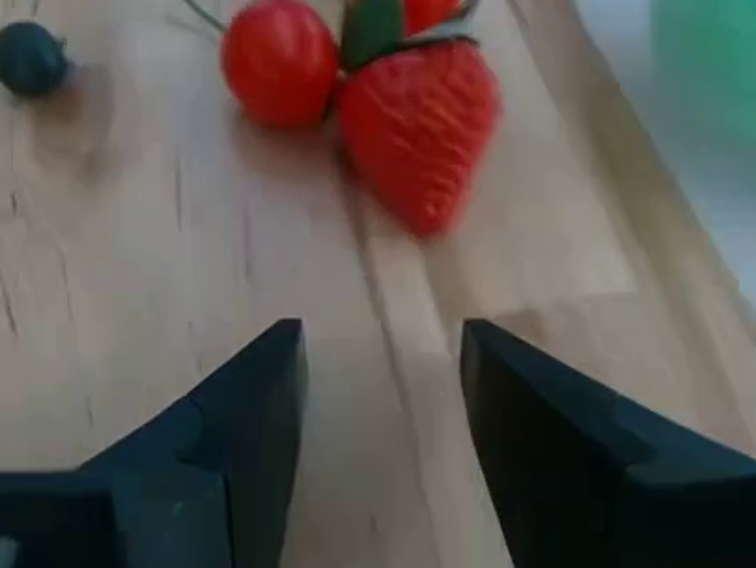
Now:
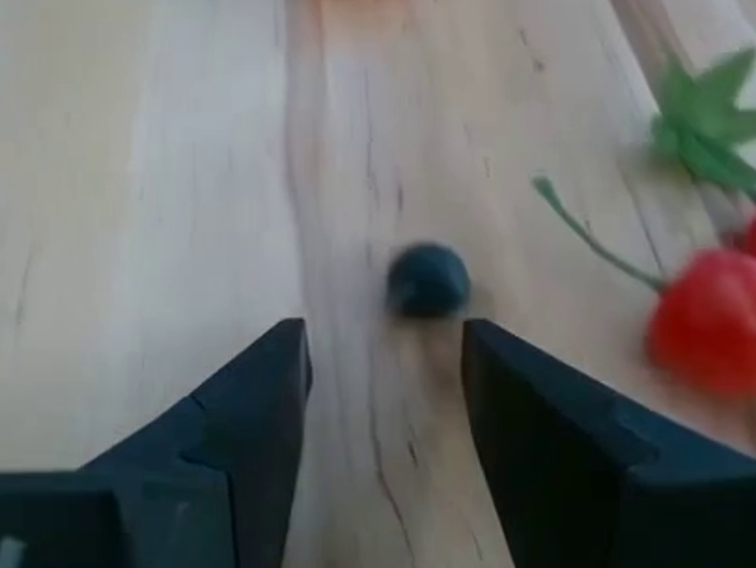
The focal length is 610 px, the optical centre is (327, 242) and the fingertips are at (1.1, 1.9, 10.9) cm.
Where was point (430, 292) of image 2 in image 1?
[26, 68]
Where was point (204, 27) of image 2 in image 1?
out of view
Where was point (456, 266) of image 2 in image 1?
[45, 39]
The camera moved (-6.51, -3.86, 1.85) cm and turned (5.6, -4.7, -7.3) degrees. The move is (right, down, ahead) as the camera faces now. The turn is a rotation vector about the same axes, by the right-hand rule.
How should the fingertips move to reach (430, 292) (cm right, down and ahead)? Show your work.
Match in image 1: (26, 68)
Lens distortion: small
Corrected for the turn = (26, 68) rotated by (-5.6, 4.7, 7.3) degrees = (111, 104)
Disparity in x = 111 - 430 = -319 px
Pixels from centre = 111 - 327 = -216 px
Depth = (focal length * move right - pixels from centre * move ahead) / disparity = (610 * (-6.51) - (-216) * 1.85) / (-319) = (-3971.1 - (-399.6)) / (-319) = -3571.5 / (-319) = 11.2 cm
Right of the camera = (x - centre x) * depth / focal length = (430 - 327) * 11.2 / 610 = 1.9 cm
Down from the camera = (y - centre y) * depth / focal length = (292 - 242) * 11.2 / 610 = 0.9 cm
From the fingertips = (right, down, depth) - fingertips = (1.9, 0.9, 11.2) - (1.1, 1.9, 10.9) = (0.8, -1.0, 0.3) cm
Between the fingers? maybe
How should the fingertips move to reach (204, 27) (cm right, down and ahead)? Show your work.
Match in image 1: out of view, so can't triangulate
Depth ~ 15.3 cm
Right of the camera = (x - centre x) * depth / focal length = (204 - 327) * 15.3 / 610 = -3.1 cm
Down from the camera = (y - centre y) * depth / focal length = (27 - 242) * 15.3 / 610 = -5.4 cm
From the fingertips = (right, down, depth) - fingertips = (-3.1, -5.4, 15.3) - (1.1, 1.9, 10.9) = (-4.2, -7.3, 4.4) cm
Between the fingers? no
